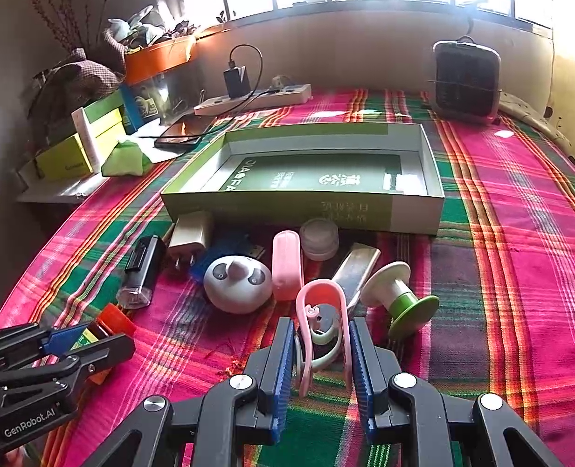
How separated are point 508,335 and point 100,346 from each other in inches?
9.59

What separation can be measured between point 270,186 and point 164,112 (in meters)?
0.554

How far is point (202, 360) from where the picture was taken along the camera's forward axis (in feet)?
0.512

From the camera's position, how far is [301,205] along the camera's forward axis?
0.214 meters

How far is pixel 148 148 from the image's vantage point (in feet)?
1.265

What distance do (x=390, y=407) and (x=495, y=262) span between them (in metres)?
0.158

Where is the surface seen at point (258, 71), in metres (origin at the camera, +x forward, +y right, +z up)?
(0.660, -0.086, 0.421)

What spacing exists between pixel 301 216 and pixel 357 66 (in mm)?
527

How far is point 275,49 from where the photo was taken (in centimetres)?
61.0

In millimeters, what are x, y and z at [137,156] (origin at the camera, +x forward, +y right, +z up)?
(380, -228, 117)

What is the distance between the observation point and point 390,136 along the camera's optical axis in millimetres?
296

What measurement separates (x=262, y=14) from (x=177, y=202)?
61.4cm

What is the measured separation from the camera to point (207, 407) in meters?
0.066

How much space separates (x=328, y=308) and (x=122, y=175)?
0.418 metres

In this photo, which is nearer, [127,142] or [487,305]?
[487,305]

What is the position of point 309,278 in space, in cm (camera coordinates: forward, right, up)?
(19.1, 1.5, -3.0)

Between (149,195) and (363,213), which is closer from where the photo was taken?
(363,213)

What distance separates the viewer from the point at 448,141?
0.318 metres

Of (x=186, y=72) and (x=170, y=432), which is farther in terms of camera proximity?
(x=186, y=72)

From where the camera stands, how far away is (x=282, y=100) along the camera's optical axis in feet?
1.727

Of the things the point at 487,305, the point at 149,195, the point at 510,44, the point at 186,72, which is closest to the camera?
the point at 487,305

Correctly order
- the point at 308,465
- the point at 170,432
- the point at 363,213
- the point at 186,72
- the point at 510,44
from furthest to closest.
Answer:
the point at 186,72, the point at 510,44, the point at 363,213, the point at 308,465, the point at 170,432

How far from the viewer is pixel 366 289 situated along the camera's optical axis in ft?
0.470
